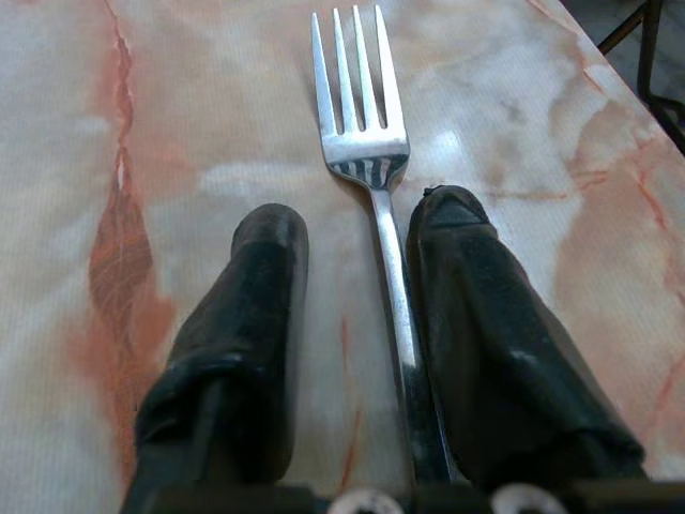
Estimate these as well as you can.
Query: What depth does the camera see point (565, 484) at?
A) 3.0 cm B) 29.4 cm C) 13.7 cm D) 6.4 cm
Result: D)
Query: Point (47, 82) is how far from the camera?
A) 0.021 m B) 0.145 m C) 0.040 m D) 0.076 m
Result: B)
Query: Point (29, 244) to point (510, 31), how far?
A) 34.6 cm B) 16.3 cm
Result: B)
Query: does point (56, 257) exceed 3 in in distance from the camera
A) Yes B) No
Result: A)
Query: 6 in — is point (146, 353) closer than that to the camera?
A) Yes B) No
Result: A)
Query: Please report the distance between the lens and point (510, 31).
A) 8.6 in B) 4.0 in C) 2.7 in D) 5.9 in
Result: D)
